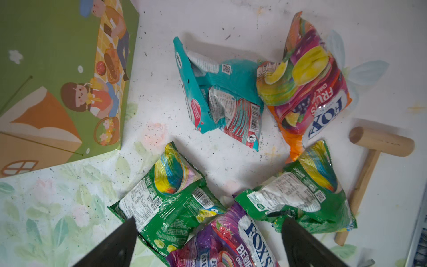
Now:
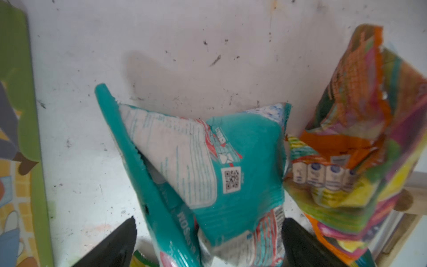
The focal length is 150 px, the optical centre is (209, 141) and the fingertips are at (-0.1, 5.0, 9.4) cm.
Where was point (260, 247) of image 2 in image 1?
[239, 111]
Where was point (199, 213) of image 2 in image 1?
[210, 73]
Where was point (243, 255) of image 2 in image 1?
[228, 104]
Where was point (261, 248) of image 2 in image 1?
[240, 112]
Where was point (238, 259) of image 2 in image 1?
[226, 104]
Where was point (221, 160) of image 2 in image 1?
[222, 62]
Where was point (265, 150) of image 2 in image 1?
[246, 68]
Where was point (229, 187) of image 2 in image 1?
[224, 70]
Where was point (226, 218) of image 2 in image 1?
[222, 80]
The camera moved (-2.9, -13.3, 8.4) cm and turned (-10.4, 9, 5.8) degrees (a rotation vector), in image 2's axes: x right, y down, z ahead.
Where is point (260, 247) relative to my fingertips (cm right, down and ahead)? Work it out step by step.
In image 1: (239, 111)
Lens distortion: small
Without the rotation = (239, 111) rotated by (10.4, -9, -5.8) degrees = (211, 80)
Disparity in y = 80 - 247 = -167 px
Pixels from centre = 80 - 141 = -61 px
Depth = (focal length * move down - pixels from centre * move ahead) / disparity = (150 * (-13.3) - (-61) * 8.4) / (-167) = (-1995 - (-512.4)) / (-167) = -1482.6 / (-167) = 8.9 cm
Right of the camera ≈ 3.1 cm
Down from the camera ≈ 5.9 cm
Offset = (right, down, depth) - fingertips = (3.1, 5.9, 8.9) - (-0.1, 5.0, 9.4) = (3.2, 0.9, -0.5) cm
If I closed now, would that point be between the fingertips? maybe
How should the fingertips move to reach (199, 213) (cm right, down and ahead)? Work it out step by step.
In image 1: (210, 73)
Lens distortion: small, but non-square pixels can throw off triangulation
Depth by eye ≈ 7.1 cm
Right of the camera ≈ -0.4 cm
Down from the camera ≈ 3.2 cm
Offset = (right, down, depth) - fingertips = (-0.4, 3.2, 7.1) - (-0.1, 5.0, 9.4) = (-0.3, -1.8, -2.3) cm
If I closed now, would that point be between the fingertips? no
